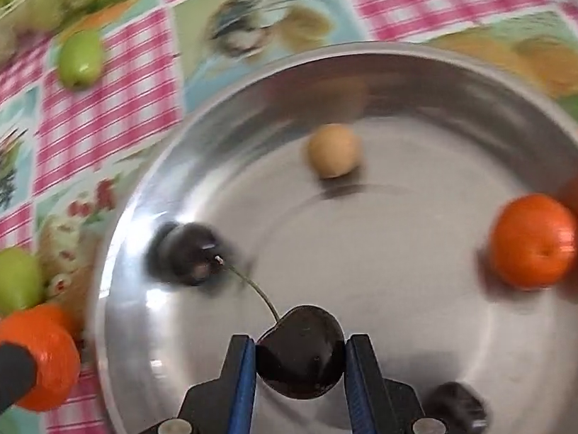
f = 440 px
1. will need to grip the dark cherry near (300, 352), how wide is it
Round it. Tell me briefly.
About 3 centimeters across.
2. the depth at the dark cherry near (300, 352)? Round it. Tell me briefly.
12 centimeters from the camera.
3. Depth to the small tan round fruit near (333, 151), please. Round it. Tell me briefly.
About 19 centimeters from the camera.
